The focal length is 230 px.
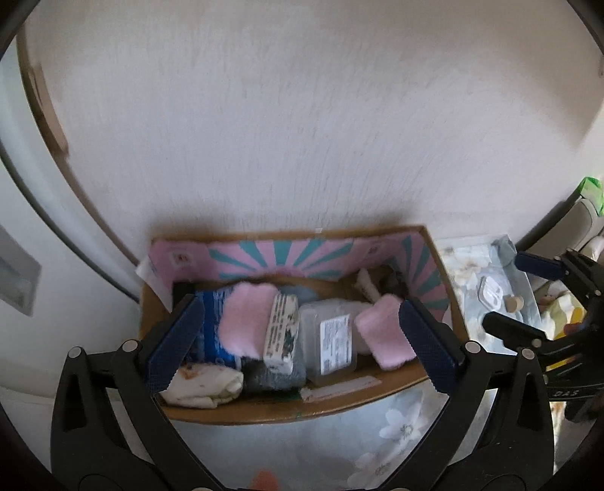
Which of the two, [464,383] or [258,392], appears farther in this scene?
[258,392]

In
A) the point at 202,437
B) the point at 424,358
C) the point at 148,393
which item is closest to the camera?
the point at 148,393

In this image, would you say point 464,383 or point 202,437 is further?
point 202,437

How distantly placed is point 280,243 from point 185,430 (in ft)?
0.821

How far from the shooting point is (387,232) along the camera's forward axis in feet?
0.936

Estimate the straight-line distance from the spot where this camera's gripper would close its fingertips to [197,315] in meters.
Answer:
0.058

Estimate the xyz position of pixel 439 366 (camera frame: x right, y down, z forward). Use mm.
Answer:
(53, 45, 68)

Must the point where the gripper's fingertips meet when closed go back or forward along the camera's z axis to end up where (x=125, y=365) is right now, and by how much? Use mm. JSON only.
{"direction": "back", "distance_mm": 75}

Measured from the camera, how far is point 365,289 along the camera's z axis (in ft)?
0.995

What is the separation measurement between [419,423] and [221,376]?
24.4 cm

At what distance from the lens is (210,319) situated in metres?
0.245

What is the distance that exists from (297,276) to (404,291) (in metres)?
0.155

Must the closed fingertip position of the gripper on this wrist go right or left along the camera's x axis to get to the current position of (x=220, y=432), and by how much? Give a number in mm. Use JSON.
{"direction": "left", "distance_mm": 88}

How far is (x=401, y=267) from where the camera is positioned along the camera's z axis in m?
0.320

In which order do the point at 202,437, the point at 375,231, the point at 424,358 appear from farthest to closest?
the point at 375,231, the point at 202,437, the point at 424,358

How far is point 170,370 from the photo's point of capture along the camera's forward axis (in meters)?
0.072

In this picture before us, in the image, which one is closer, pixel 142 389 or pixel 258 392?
pixel 142 389

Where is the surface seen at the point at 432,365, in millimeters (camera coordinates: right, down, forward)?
(52, 46, 73)

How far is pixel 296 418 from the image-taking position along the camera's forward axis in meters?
0.154

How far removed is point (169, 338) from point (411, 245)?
0.303m

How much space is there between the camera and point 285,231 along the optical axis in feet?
0.894

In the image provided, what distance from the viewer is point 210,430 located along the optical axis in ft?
0.603

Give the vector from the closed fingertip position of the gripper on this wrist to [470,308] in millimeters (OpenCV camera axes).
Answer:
(285, 65, 174)

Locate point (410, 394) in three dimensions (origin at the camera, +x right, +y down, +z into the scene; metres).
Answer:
(0.137, 0.182, 0.223)

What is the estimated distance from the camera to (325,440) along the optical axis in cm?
19.0

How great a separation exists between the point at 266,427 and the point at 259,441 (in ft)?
0.064
